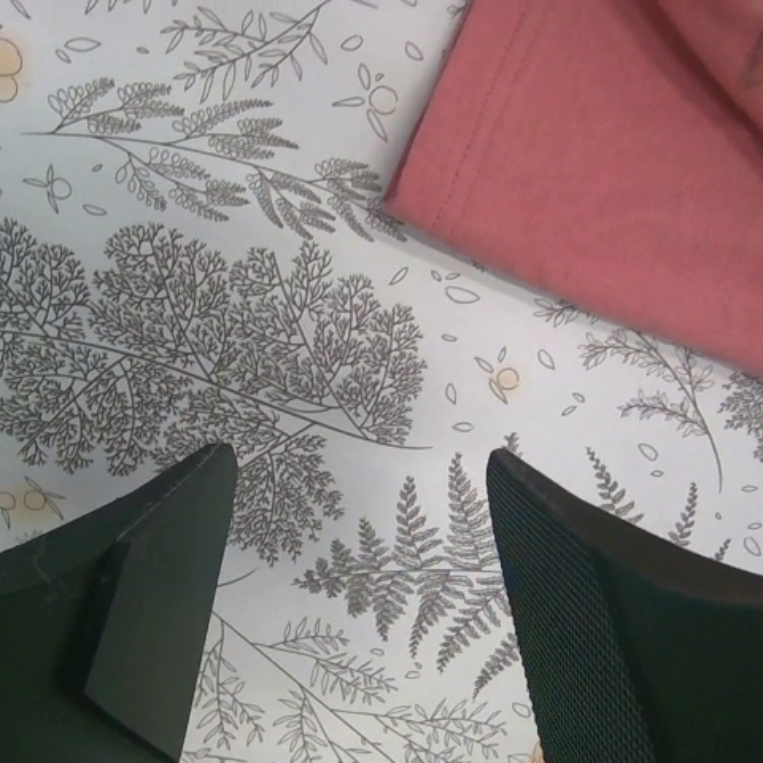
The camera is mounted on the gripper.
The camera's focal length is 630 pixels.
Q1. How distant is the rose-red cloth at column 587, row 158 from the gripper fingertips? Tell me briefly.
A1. Measured from the fingertips, the rose-red cloth at column 587, row 158 is 119 mm away.

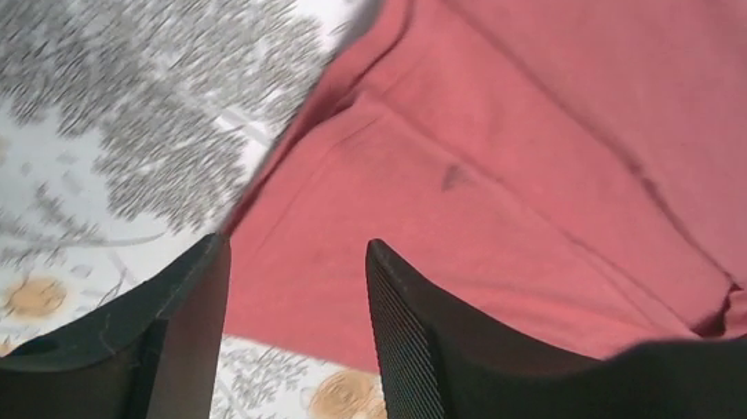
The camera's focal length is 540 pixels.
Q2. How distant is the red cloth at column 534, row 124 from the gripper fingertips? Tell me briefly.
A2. Measured from the fingertips, the red cloth at column 534, row 124 is 171 mm away.

